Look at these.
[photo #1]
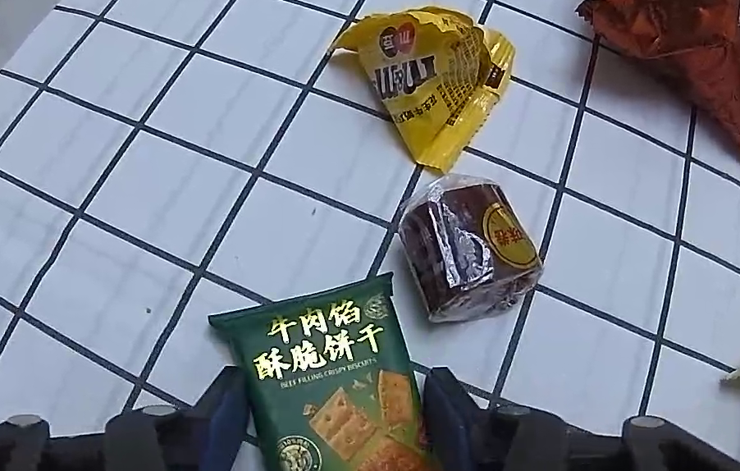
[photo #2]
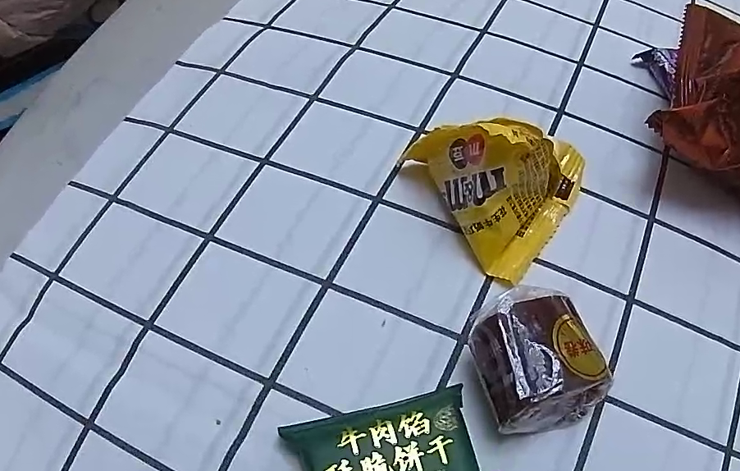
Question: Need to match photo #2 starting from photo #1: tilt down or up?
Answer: Up

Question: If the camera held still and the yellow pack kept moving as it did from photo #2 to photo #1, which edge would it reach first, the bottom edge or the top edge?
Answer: The top edge

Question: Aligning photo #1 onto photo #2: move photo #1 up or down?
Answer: Down

